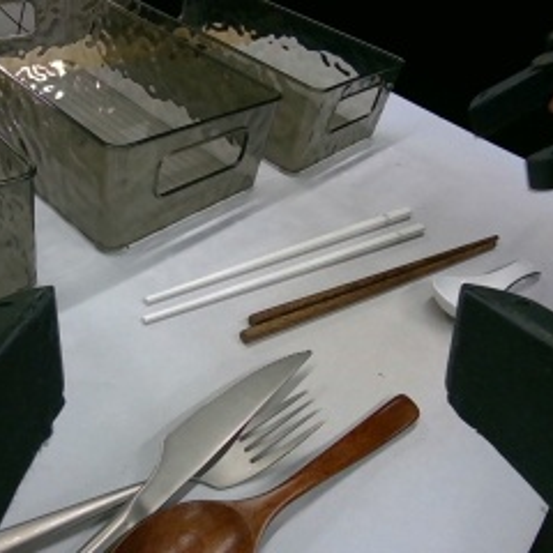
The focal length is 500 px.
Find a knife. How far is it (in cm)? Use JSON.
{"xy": [203, 432], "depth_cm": 23.0}
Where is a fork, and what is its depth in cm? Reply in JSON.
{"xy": [259, 448], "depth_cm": 23.7}
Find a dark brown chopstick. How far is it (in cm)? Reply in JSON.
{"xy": [289, 314], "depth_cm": 30.1}
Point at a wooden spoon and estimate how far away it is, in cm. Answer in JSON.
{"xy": [197, 526], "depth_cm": 19.2}
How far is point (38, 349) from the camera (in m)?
0.086
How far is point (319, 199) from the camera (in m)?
0.406
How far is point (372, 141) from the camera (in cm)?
50.4
